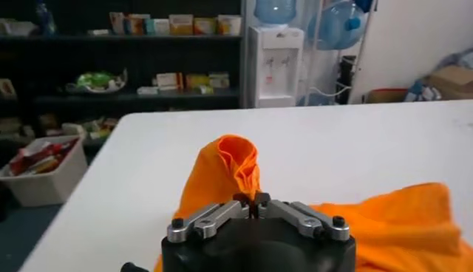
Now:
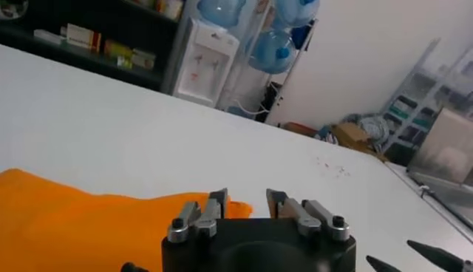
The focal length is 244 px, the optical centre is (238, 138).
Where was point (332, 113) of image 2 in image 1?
[421, 64]
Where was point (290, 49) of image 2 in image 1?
[358, 16]
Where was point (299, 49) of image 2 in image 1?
[368, 11]
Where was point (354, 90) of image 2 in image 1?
[443, 28]
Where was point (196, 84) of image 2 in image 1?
[273, 86]
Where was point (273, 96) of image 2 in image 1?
[348, 70]
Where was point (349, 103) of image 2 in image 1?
[441, 45]
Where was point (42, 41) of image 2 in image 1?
[144, 96]
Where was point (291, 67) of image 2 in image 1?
[364, 34]
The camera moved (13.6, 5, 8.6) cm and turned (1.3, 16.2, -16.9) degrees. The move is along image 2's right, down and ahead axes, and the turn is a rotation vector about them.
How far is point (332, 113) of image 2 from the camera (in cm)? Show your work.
In image 1: (421, 64)
Lens distortion: small
Without the rotation = (421, 64) rotated by (-1.3, -16.2, 16.9) degrees = (340, 119)
Parallax in x = 340 − 332 = 8 px, too small to triangulate
Depth by eye ≈ 240.2 cm
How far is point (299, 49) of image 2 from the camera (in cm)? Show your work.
In image 1: (368, 11)
Lens distortion: small
Without the rotation = (368, 11) rotated by (-1.3, -16.2, 16.9) degrees = (315, 60)
Parallax in x = 315 − 299 = 16 px
Pixels from centre = 315 − 238 = 77 px
Depth = (focal length × move right − pixels from centre × move ahead) / parallax = (244 × 13.6 − 77 × 8.6) / 16 = (3318.4 − 662.2) / 16 = 2656.2 / 16 = 166.0 cm
